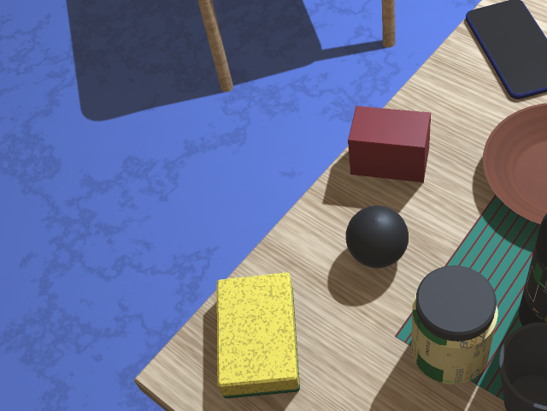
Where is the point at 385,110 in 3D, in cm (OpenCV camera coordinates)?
(11.5, -9.7, 81.6)

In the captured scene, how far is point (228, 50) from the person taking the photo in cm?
185.2

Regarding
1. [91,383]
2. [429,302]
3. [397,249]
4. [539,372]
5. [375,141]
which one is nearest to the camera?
[429,302]

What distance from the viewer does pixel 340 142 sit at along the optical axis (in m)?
1.649

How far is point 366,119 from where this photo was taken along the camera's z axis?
81.2 centimetres

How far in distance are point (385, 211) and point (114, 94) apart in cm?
119.8

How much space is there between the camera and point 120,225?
160.0cm

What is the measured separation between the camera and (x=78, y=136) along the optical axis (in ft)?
5.760

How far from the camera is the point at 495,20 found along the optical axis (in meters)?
0.939

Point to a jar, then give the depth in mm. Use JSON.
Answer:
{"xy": [453, 324], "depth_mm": 625}

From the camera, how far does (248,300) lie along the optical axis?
0.741 m

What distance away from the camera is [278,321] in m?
0.724

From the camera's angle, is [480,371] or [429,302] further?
[480,371]

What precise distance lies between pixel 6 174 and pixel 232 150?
1.627 ft

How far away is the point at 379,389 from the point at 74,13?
1.565 m

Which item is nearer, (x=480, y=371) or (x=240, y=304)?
(x=480, y=371)

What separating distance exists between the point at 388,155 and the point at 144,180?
0.939 m

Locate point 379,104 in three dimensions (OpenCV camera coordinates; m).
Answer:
(0.228, -0.217, 1.696)

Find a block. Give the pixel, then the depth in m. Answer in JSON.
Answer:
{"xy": [389, 143], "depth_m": 0.791}
